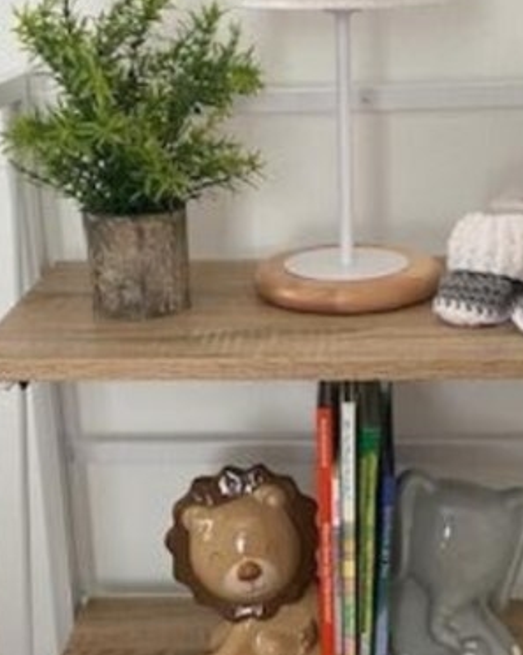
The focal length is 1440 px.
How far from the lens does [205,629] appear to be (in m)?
1.41

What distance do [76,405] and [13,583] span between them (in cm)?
23

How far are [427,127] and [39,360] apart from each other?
50 centimetres

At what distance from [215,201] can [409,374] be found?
0.44 m

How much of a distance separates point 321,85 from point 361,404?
37 cm

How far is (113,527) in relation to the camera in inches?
60.9

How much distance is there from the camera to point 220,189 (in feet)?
4.69

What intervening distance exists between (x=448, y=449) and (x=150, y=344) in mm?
468

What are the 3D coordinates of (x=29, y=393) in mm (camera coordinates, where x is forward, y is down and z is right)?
(1458, 67, -234)

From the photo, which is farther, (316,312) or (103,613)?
(103,613)

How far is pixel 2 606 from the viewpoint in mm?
1591

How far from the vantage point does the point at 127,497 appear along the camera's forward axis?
5.04 ft

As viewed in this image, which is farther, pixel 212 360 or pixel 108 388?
pixel 108 388

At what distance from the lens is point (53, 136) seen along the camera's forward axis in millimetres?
1122

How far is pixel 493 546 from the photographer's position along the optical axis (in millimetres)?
1288

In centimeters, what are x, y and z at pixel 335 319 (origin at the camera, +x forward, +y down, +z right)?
(116, -1, 6)

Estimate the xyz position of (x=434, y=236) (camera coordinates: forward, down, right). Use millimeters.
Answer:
(1427, -88, 170)

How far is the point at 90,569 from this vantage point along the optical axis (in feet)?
5.11

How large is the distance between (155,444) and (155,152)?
0.45m

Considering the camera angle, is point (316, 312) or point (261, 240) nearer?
point (316, 312)

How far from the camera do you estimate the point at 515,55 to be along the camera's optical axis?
1379 mm
